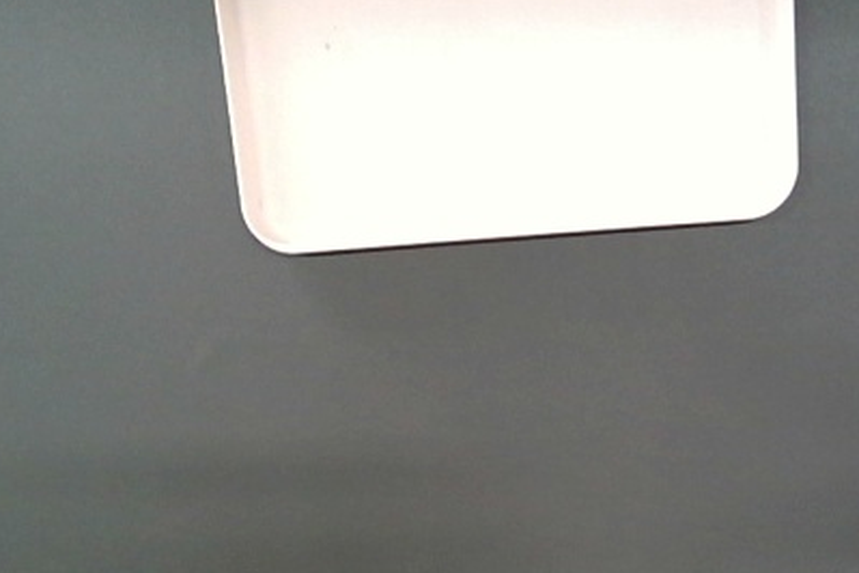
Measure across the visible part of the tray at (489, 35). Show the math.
Real size ≈ 37.5 cm
Edges: (221, 45), (792, 31)
Size in pixels = √((792 − 221)² + (45 − 31)²) = 571 px
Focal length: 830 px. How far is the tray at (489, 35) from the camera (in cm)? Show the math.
Distance from the camera = focal length × real size ÷ size in pixels = 830 × 37.5 ÷ 571 = 54.5 cm
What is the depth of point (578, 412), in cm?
58.9
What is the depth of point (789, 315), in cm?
57.5
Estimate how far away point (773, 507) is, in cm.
60.0
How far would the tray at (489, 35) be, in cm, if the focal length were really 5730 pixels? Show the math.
Distance from the camera = focal length × real size ÷ size in pixels = 5730 × 37.5 ÷ 571 = 376.3 cm
